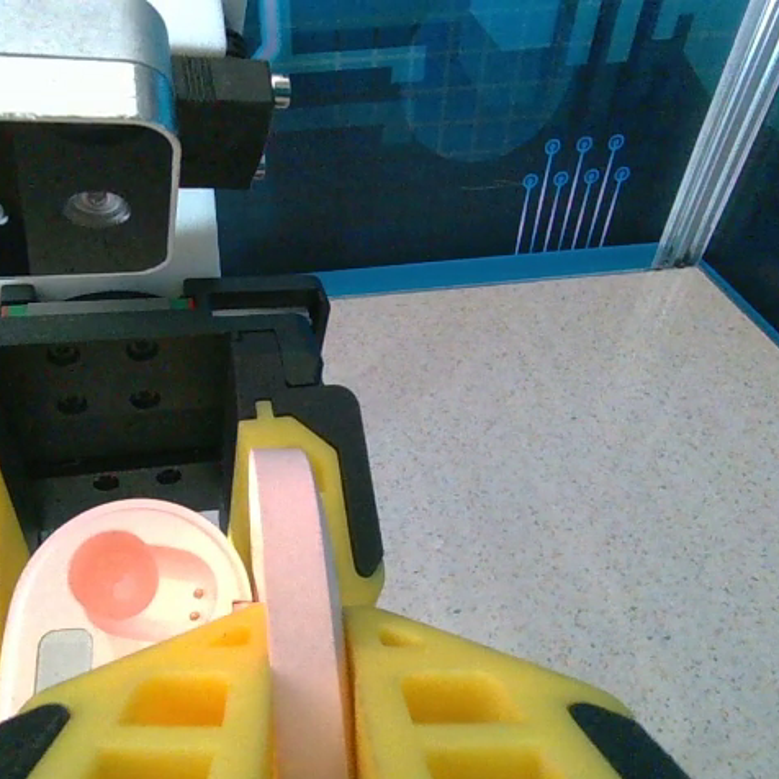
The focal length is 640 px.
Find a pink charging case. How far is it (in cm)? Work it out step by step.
Pixel: (136, 571)
Edge pixels: (3, 635), (219, 533)
Apparent size = √((219 − 3)² + (635 − 533)²) = 239 px
Actual size ≈ 3.8 cm
Depth = focal length × actual size / apparent size = 640 × 3.8 / 239 = 10.2 cm
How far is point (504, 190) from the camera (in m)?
0.755
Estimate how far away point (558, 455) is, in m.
0.559
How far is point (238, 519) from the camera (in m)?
0.126
